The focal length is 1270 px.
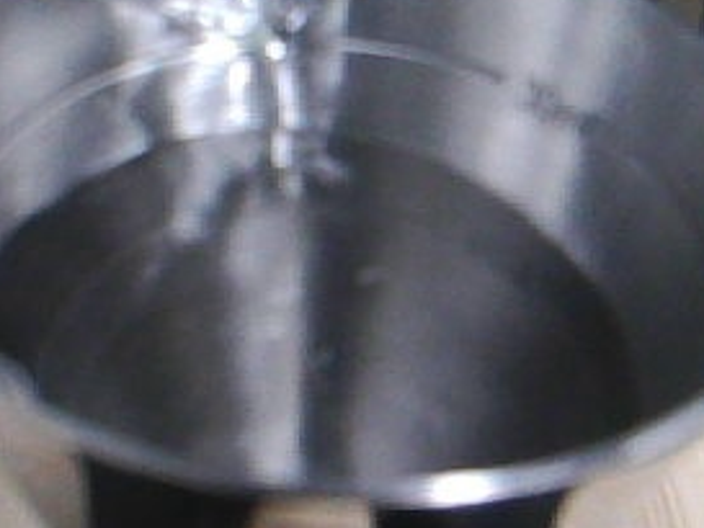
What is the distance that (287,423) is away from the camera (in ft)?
0.33

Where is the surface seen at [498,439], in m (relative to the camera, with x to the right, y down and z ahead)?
(0.011, 0.014, 0.099)

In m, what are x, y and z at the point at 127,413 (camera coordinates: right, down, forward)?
(-0.017, 0.011, 0.095)

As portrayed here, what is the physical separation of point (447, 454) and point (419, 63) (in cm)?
3.0

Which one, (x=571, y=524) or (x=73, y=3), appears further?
(x=73, y=3)

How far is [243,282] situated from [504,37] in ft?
0.09

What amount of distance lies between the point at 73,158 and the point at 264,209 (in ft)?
0.05

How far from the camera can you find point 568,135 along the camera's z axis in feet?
0.30

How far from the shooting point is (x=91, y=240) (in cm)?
9.1

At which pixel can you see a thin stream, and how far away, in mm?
(290, 99), 90 mm

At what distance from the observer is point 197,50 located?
0.09 m

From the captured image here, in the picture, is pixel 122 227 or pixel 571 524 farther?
pixel 122 227

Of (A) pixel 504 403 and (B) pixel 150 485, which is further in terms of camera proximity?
(A) pixel 504 403

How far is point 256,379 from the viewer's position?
0.320 feet

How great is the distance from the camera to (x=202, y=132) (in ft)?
0.30

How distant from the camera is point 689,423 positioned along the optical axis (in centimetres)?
6.2

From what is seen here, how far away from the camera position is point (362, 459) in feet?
0.33

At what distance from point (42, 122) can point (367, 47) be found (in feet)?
0.08
